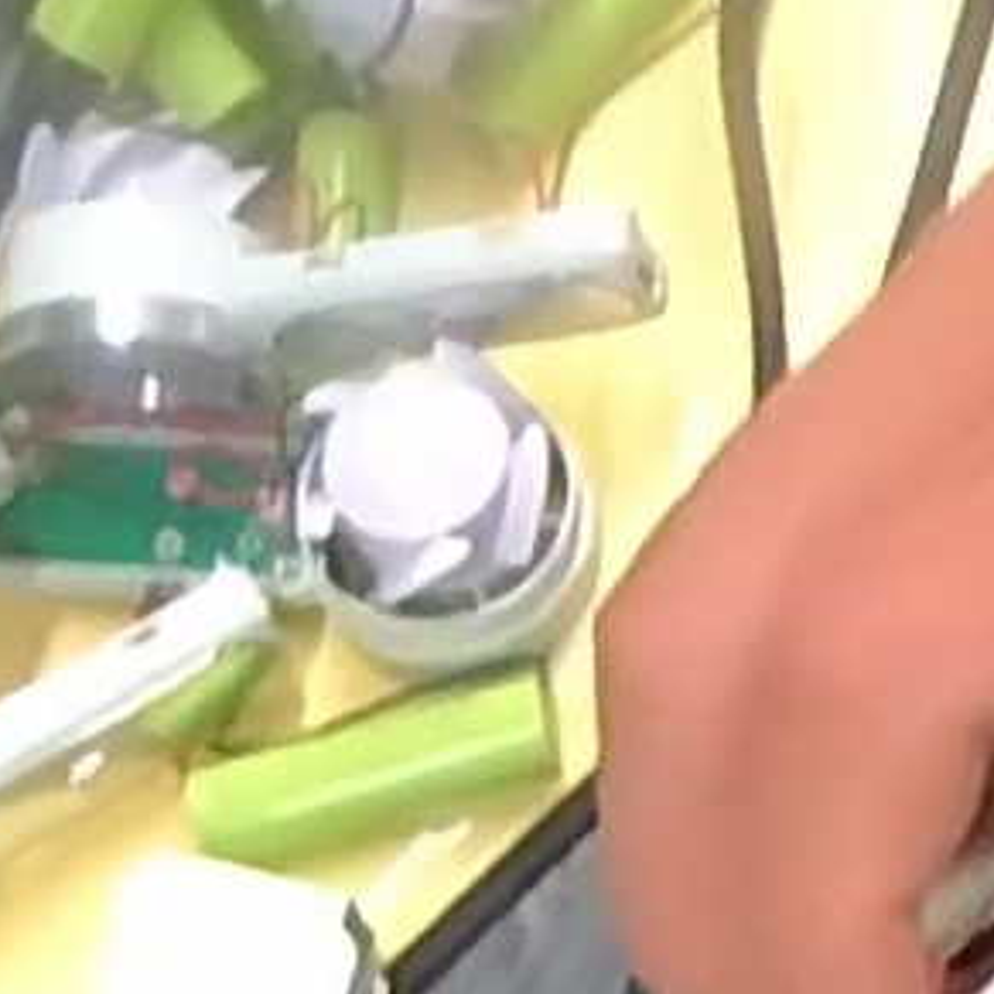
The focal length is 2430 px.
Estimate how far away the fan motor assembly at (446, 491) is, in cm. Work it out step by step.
Edge pixels: (446, 344), (446, 677)
Physical span ≈ 4.5 cm
Span in the image = 677 - 344 = 333 px
Depth = focal length × physical span / span in the image = 2430 × 4.5 / 333 = 32.8 cm
